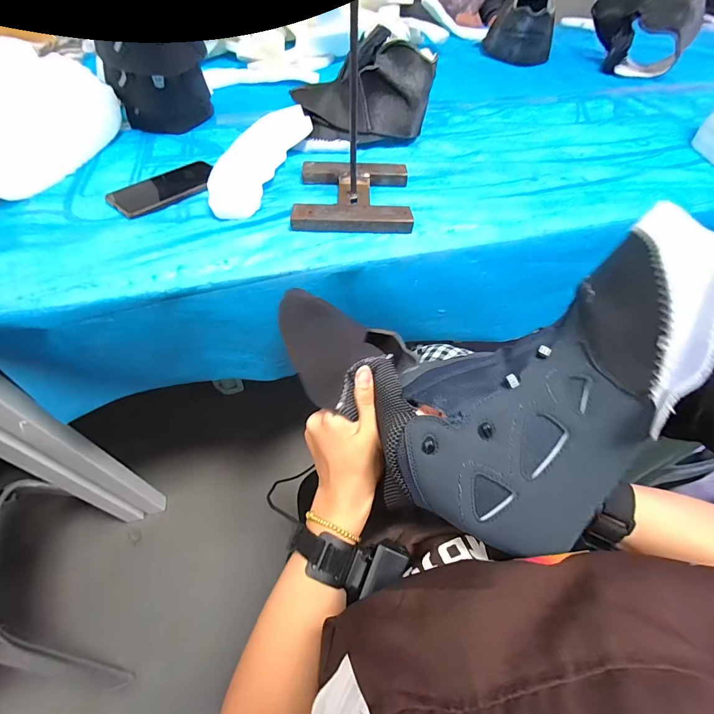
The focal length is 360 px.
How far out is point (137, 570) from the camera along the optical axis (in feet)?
2.959

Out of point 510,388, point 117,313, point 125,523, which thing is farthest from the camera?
point 125,523

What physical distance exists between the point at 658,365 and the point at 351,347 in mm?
246

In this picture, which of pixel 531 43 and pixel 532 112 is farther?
pixel 531 43

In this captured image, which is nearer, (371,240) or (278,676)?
(278,676)

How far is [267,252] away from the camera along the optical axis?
1.481 feet

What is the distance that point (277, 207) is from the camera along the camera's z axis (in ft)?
1.648

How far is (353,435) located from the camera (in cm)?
31.5

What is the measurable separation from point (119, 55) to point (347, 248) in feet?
1.591

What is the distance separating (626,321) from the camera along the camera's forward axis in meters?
0.227

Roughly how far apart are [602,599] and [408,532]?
0.179 meters

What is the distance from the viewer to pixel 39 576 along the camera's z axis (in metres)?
0.931

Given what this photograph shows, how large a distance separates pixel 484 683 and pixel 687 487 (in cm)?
136.2

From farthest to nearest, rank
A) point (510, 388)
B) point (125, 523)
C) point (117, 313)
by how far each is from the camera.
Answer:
point (125, 523)
point (117, 313)
point (510, 388)

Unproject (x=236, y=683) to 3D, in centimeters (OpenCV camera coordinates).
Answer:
(-9.4, 25.5, 27.8)

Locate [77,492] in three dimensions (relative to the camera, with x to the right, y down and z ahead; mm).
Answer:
(-584, 284, 742)

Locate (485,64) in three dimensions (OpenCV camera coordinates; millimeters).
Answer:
(345, -785, 953)

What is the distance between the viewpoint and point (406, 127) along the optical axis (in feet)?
2.049

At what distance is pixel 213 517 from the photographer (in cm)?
102.6

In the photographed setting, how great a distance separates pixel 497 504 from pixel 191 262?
16.13 inches

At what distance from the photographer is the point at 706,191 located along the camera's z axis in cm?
55.8

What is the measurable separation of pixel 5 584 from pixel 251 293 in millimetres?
1055

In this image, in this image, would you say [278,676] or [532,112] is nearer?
[278,676]
